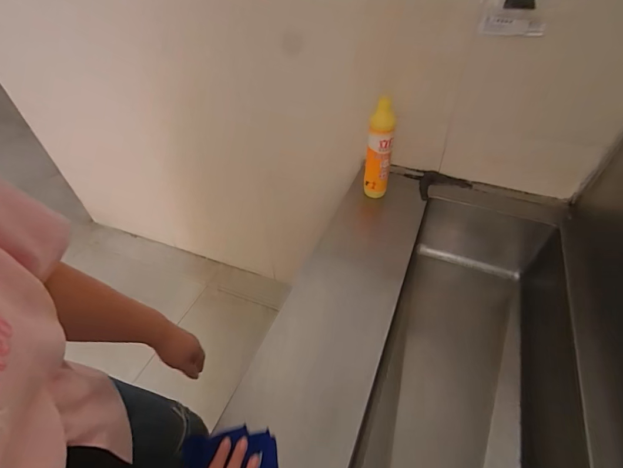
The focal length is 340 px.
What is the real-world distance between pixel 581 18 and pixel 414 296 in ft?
2.53

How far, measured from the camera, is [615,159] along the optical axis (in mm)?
685

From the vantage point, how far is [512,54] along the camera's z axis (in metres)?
0.65

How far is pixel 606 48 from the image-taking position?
0.59 m

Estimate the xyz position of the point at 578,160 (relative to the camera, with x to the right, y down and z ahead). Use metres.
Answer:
(0.586, -0.161, 0.735)

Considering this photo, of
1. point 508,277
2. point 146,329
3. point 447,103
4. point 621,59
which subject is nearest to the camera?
point 146,329

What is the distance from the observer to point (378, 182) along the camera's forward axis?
2.664ft

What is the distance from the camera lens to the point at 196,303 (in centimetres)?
154.6

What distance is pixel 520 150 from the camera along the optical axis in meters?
0.79

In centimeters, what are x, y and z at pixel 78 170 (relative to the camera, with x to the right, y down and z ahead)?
(-124.3, -34.0, 178.7)

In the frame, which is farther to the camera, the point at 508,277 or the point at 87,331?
the point at 508,277

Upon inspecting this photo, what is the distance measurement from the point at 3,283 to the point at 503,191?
0.92 metres

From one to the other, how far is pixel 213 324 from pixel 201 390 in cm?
30.0

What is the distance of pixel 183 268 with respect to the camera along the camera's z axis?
1.70 m

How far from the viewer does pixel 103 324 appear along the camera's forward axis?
432 mm

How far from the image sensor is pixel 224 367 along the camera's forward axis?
1.29 metres

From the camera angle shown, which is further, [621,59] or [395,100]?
[395,100]

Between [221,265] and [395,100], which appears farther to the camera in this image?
[221,265]

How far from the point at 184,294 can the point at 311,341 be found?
46.20 inches

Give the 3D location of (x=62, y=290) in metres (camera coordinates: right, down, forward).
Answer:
(-0.278, 0.063, 0.375)

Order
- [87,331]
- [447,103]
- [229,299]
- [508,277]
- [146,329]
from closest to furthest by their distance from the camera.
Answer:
[87,331] → [146,329] → [447,103] → [508,277] → [229,299]

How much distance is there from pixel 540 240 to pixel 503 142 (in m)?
0.25

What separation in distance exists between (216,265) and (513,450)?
1.36m
